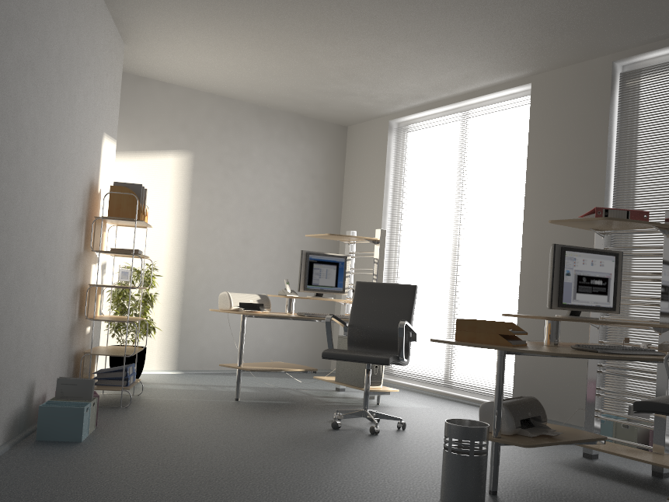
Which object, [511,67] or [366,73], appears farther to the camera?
[366,73]

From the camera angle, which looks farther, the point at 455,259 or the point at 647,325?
the point at 455,259

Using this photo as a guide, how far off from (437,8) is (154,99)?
337cm

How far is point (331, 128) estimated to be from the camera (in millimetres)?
8324

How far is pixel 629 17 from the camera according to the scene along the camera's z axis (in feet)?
15.8

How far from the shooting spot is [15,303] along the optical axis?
363 centimetres

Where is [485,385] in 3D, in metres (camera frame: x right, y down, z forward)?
(1.43, 1.27, 6.49)

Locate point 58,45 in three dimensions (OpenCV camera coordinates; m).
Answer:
(-1.62, -1.21, 4.09)

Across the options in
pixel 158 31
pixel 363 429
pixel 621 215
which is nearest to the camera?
pixel 621 215

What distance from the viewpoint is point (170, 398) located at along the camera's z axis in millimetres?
5556

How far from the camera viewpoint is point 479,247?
6728 millimetres

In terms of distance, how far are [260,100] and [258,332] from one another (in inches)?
101

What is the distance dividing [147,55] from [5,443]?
393 cm

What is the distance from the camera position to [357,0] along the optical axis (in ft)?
16.0

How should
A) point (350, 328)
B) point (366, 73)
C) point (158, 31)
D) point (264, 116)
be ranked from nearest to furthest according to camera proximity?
point (350, 328) → point (158, 31) → point (366, 73) → point (264, 116)

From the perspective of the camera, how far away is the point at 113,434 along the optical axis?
162 inches

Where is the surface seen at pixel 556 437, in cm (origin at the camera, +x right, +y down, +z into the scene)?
(114, 95, 350)

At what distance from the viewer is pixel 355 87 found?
22.5 feet

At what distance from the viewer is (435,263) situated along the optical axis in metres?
7.04

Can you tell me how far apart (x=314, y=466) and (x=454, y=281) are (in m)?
3.48

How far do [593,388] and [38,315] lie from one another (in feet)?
11.3

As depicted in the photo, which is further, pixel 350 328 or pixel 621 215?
pixel 350 328

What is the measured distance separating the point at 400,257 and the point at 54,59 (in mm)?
4356
